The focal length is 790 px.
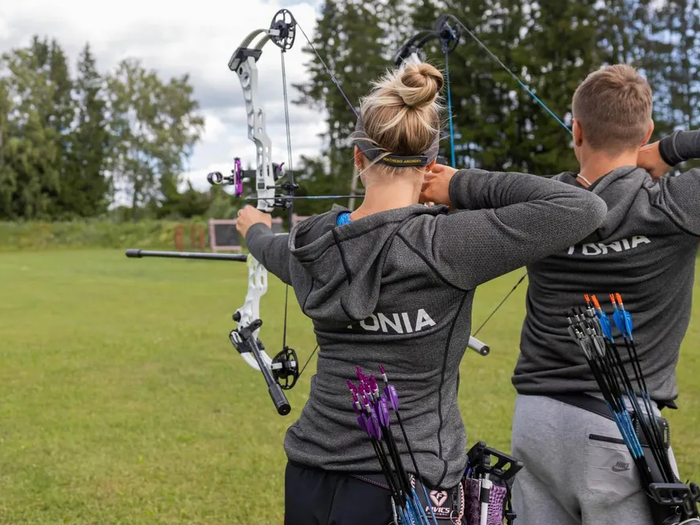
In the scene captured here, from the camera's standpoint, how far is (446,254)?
175cm

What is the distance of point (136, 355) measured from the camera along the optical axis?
9285mm

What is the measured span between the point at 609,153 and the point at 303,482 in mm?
1210

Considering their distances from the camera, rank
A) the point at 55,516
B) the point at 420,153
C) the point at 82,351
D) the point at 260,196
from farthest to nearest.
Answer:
the point at 82,351, the point at 55,516, the point at 260,196, the point at 420,153

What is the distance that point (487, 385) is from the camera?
758 cm

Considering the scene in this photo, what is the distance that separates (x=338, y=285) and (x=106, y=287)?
1679 centimetres

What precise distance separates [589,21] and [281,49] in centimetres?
3168

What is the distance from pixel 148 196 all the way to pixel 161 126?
549 cm

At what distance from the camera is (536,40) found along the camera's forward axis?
33.2 metres

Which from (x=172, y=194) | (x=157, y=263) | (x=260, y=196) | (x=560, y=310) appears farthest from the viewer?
(x=172, y=194)

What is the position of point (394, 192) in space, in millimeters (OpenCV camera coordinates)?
(103, -162, 1844)

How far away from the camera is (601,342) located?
2.13 metres

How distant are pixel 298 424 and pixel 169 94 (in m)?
60.0

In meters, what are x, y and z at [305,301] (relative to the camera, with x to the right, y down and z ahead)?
(-0.11, 0.09, 1.91)

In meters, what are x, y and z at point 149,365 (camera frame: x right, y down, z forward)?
(-2.25, 1.16, 8.75)

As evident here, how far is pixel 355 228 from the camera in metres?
1.79

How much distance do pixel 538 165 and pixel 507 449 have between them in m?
28.6

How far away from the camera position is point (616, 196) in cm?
213

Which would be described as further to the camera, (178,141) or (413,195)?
(178,141)

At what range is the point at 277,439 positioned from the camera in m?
5.97

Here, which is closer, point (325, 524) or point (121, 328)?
point (325, 524)

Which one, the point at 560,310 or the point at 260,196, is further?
the point at 260,196

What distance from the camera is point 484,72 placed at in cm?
3287
